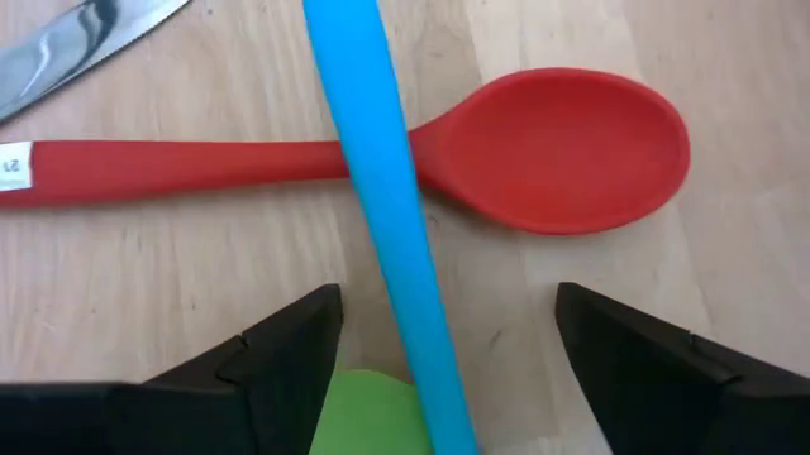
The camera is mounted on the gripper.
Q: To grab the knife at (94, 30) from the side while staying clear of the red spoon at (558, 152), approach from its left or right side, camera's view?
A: Left.
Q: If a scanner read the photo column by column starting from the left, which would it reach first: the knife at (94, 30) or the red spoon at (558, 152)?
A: The knife.
